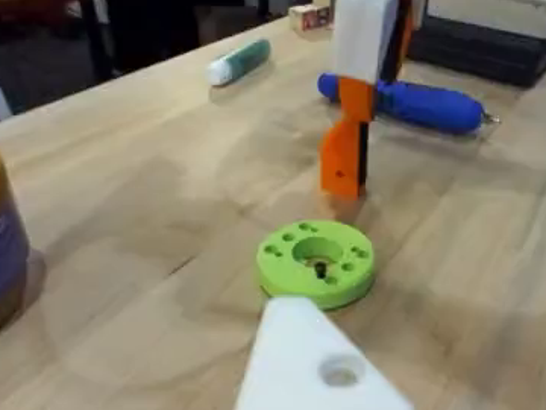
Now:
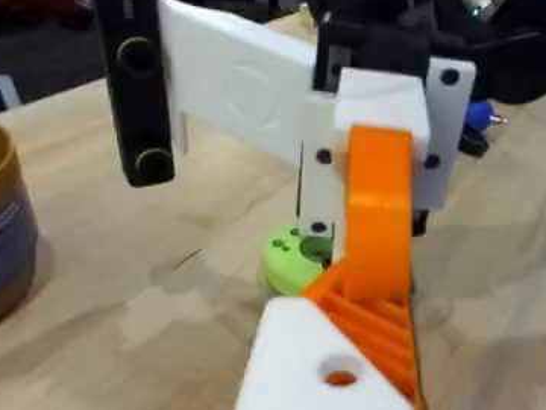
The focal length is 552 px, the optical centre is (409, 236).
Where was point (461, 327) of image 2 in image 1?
[457, 327]
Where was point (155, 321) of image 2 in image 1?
[149, 330]
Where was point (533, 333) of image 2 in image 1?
[528, 331]
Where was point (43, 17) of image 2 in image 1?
[32, 27]
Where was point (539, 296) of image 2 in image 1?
[534, 294]
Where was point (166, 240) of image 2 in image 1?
[159, 249]
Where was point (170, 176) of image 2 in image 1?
moved
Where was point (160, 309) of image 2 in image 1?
[154, 318]
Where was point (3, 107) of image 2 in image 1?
out of view
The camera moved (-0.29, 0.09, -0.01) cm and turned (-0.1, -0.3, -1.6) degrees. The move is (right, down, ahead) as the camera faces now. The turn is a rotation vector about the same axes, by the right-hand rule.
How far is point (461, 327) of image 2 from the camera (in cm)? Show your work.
Match in image 1: (457, 327)
Lens distortion: small
Without the rotation = (457, 327) rotated by (0.1, 0.3, 1.6) degrees = (457, 327)
Shift in x = 457 - 461 = -4 px, too small to triangulate
Estimated depth: about 39.5 cm
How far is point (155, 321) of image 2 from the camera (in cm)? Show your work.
Match in image 1: (149, 330)
Lens distortion: small
Without the rotation = (149, 330) rotated by (0.1, 0.3, 1.6) degrees = (150, 322)
Shift in x = 150 - 155 = -5 px, too small to triangulate
Estimated depth: about 36.7 cm
